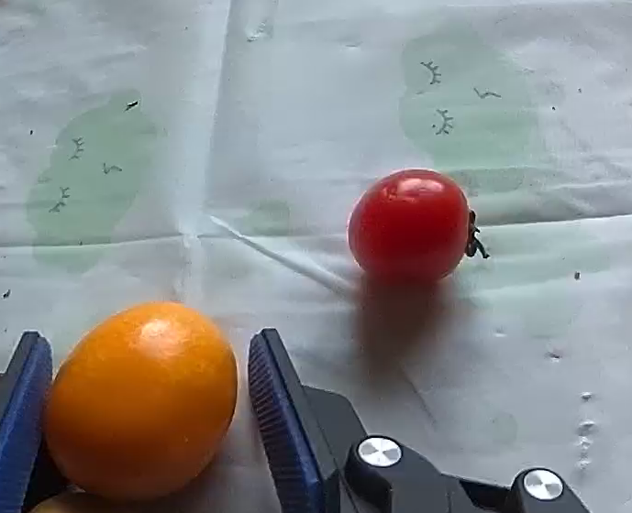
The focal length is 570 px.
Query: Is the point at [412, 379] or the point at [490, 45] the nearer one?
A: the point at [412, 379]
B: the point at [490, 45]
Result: A
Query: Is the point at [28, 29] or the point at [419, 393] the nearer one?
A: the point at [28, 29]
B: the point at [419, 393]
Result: B
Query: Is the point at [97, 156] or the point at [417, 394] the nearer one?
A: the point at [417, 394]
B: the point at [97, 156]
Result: A
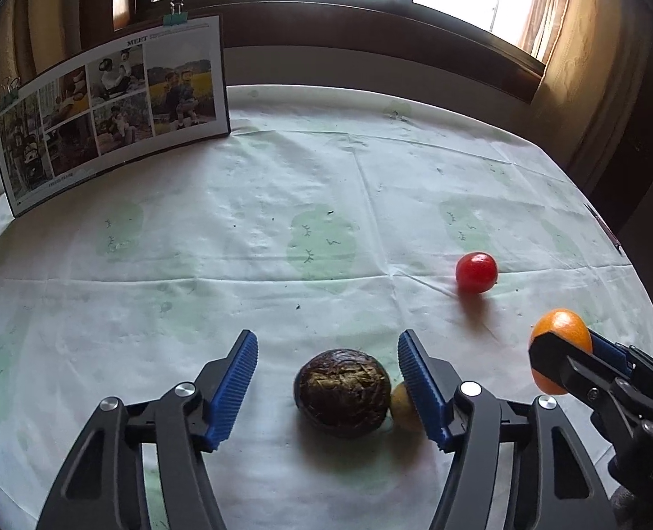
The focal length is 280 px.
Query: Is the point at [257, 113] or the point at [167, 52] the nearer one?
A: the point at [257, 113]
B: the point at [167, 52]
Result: B
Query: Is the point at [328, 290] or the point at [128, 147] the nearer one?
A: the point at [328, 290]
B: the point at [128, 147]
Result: A
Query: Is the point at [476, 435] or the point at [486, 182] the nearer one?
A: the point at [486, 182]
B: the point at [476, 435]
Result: B
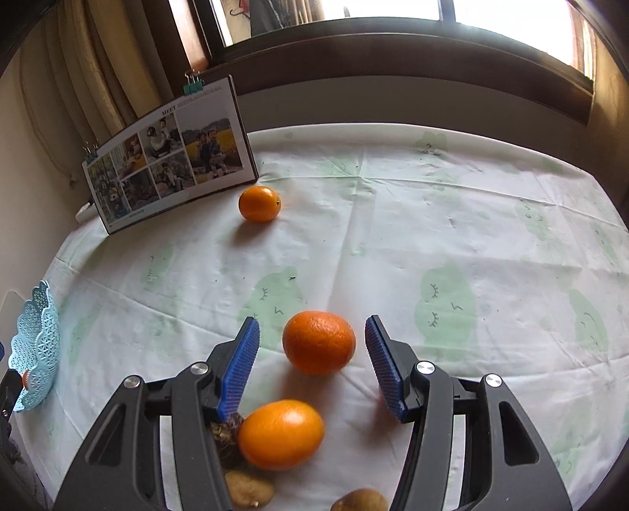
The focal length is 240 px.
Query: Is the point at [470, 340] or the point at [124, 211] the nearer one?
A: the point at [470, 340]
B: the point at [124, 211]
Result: A
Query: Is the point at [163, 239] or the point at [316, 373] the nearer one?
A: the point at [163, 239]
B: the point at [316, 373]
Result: B
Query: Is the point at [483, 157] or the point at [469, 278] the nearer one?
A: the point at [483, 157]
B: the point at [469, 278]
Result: B
